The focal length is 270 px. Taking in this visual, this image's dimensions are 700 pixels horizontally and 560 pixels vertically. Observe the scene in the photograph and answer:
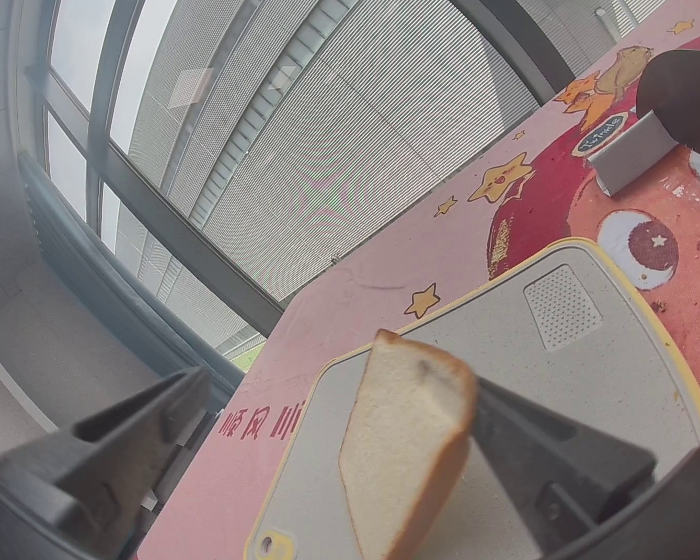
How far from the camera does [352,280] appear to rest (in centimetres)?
40.9

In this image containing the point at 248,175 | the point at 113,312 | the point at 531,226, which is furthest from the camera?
the point at 113,312

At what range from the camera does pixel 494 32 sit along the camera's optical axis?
402 millimetres

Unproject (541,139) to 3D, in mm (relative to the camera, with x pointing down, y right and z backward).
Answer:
(-148, 218, -243)

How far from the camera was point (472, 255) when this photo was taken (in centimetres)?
22.6

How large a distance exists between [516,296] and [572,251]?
4.4cm

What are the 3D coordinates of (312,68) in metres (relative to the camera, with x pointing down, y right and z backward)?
(-0.562, -0.093, -0.590)

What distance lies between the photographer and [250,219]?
98.6 cm

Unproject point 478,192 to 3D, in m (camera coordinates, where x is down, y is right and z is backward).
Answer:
(-0.097, 0.150, -0.288)

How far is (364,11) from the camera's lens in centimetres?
46.7

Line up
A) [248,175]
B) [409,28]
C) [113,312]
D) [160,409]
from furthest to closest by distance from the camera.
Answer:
[113,312], [248,175], [409,28], [160,409]

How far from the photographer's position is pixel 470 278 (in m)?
0.208

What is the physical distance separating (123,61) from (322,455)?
4.719ft

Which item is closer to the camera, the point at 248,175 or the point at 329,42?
the point at 329,42

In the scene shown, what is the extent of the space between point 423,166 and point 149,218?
1173 millimetres

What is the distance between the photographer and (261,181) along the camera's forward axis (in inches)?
33.80

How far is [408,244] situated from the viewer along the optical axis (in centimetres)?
34.4

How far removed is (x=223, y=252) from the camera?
1.197 m

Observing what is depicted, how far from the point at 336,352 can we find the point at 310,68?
71.3 cm

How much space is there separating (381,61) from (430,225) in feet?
1.698

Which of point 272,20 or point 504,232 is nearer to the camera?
point 504,232

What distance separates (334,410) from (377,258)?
23.3 centimetres
